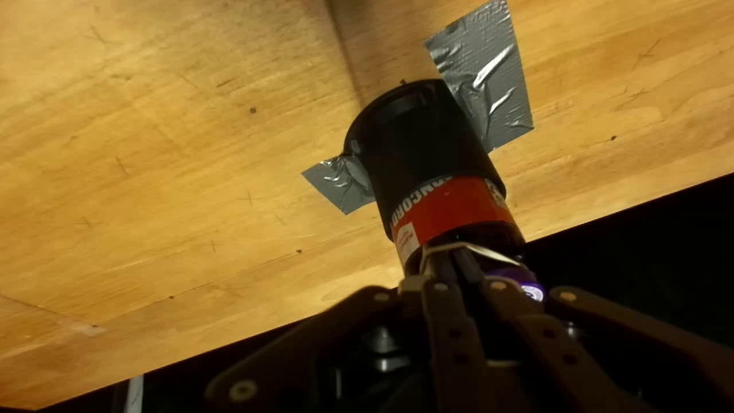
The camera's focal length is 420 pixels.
Is the separation between point 296,40 and the camera under 0.099 metres?

No

Could you figure out which of point 438,144 and point 207,312 is farther away?

point 207,312

Could you estimate how far point 472,192 is from the camera in metres? Digits only.

0.237

